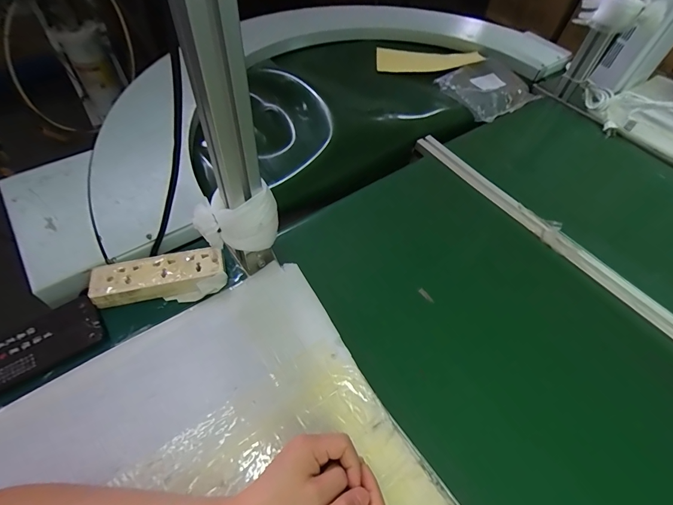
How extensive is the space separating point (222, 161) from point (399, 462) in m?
0.38

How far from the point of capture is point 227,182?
1.343ft

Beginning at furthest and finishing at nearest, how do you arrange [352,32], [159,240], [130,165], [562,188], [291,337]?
[352,32]
[562,188]
[130,165]
[159,240]
[291,337]

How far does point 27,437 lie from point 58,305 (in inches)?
6.82

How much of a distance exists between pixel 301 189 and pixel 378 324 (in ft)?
0.95

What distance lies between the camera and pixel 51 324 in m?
0.47

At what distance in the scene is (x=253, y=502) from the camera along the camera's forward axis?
313 millimetres

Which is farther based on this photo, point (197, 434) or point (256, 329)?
point (256, 329)

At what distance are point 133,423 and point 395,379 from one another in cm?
35.9

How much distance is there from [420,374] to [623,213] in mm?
658

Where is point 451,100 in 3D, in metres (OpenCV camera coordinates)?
(0.276, -0.365, 0.869)

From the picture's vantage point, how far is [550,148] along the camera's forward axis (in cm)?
91.3

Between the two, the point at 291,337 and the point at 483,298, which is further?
the point at 483,298

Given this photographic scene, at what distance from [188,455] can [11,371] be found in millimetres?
244

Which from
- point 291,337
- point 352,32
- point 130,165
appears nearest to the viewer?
point 291,337

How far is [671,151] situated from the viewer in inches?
31.29

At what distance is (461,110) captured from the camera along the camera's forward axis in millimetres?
829

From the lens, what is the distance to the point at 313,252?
628 millimetres

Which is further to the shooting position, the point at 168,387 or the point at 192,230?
the point at 192,230

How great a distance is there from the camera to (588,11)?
0.80 m

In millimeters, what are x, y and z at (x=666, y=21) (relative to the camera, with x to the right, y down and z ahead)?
(731, -512, 804)

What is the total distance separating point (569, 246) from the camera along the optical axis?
61.5cm

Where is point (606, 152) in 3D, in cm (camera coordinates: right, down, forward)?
(62.7, -23.3, 84.3)
